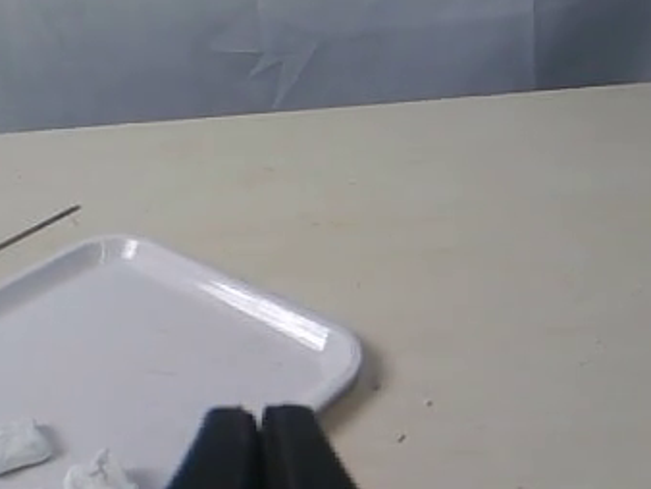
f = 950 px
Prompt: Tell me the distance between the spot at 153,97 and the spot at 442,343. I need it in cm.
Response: Roughly 44.3 cm.

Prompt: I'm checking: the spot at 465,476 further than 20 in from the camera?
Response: no

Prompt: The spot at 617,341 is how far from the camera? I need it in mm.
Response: Looks like 444 mm.

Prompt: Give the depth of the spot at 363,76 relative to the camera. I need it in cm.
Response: About 79.2 cm.

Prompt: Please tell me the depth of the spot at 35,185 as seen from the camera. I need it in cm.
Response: About 60.8 cm from the camera.

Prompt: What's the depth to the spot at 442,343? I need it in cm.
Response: Estimated at 44.7 cm.

